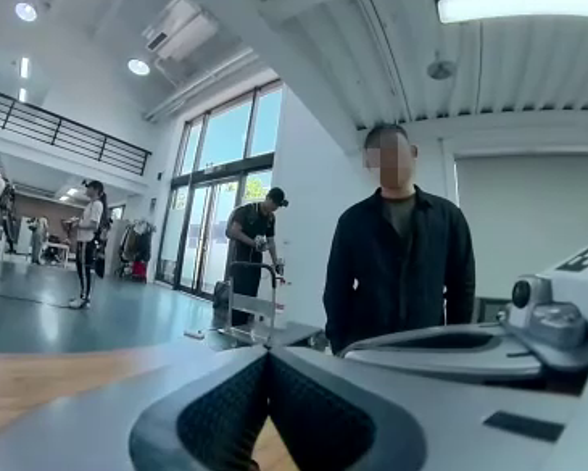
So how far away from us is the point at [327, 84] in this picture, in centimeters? Around 209.7 centimeters.
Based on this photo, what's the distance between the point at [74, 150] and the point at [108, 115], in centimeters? Estimated: 127.2 centimeters.
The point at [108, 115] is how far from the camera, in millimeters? About 4699 millimeters from the camera.
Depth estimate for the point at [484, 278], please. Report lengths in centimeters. I'd say 222.0 centimeters.
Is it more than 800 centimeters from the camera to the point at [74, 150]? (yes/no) No
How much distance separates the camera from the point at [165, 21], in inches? Looks like 133.5 inches.
